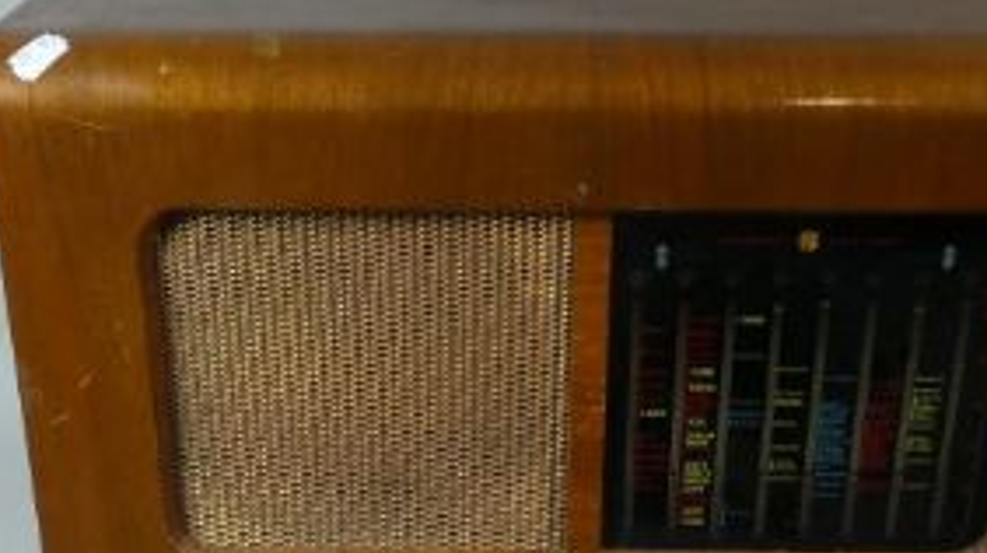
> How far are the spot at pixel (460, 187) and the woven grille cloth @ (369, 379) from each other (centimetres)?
10.1
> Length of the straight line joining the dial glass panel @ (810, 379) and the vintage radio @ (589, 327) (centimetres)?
9.7
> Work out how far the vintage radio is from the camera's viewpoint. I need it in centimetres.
112.1
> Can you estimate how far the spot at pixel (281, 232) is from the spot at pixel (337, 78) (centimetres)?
7.3
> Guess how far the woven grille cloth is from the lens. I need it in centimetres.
113.5
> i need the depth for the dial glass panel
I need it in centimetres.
113.7
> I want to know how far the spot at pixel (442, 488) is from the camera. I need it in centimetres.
116.1
